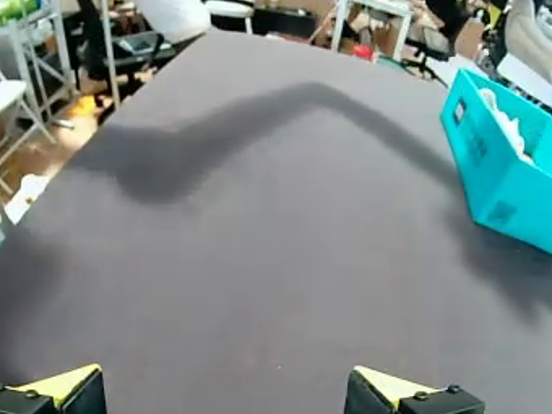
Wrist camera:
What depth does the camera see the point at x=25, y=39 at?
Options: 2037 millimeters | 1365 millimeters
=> 1365 millimeters
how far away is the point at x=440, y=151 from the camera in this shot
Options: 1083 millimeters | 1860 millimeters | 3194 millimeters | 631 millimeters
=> 631 millimeters
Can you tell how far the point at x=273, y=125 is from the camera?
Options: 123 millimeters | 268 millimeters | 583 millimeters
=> 583 millimeters
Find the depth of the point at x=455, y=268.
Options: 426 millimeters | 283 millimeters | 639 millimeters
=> 426 millimeters
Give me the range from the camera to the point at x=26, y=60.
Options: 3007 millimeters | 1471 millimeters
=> 1471 millimeters
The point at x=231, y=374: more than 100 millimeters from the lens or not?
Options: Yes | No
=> Yes
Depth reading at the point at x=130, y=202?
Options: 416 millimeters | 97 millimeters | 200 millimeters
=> 416 millimeters
